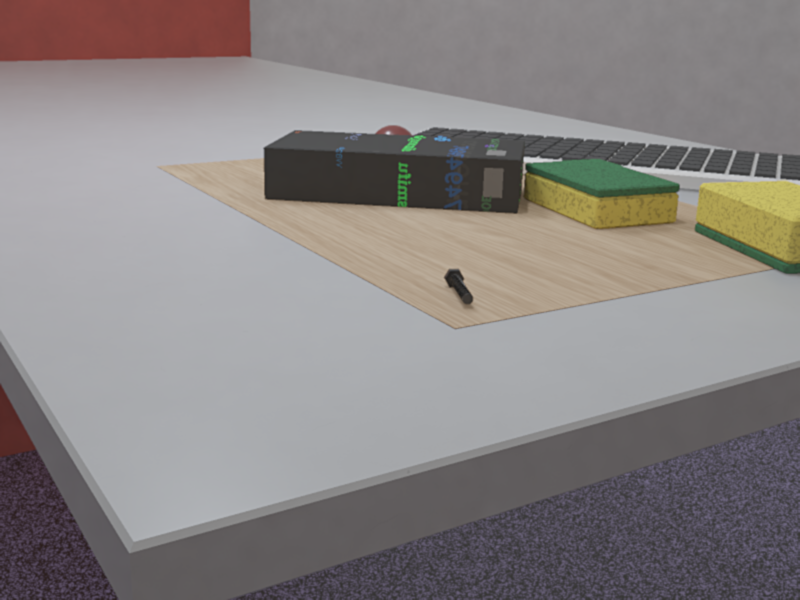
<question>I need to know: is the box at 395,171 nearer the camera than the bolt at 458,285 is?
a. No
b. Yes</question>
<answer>a</answer>
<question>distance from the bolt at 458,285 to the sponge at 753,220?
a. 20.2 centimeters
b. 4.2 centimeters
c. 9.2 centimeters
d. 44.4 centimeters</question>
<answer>a</answer>
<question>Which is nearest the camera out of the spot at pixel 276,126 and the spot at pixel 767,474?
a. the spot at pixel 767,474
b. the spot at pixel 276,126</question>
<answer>b</answer>
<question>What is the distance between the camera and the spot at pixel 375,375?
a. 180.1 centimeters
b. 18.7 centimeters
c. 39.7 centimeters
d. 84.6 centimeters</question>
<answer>c</answer>
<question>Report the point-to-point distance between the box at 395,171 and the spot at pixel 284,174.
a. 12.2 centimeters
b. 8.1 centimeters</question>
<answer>b</answer>
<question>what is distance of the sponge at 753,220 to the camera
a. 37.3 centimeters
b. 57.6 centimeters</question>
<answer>b</answer>
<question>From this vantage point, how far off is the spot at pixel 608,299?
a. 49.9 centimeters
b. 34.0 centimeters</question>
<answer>a</answer>
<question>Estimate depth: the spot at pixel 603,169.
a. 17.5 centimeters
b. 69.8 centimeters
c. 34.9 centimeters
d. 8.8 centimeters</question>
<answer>b</answer>
